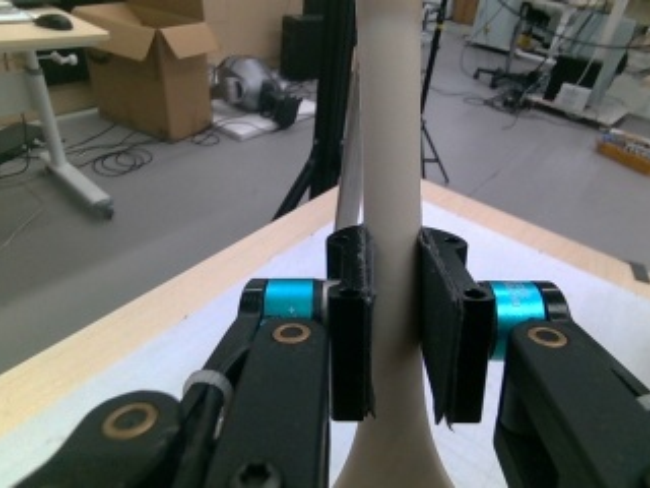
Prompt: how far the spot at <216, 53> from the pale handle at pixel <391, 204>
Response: About 2.95 m.

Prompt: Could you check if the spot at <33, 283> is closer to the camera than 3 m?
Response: Yes.

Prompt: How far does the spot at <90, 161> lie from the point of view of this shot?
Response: About 1.98 m.

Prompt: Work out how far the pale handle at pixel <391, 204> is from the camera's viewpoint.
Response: About 0.09 m.

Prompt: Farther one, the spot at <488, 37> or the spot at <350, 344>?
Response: The spot at <488, 37>.

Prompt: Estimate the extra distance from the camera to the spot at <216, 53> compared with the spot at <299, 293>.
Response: About 2.63 m.

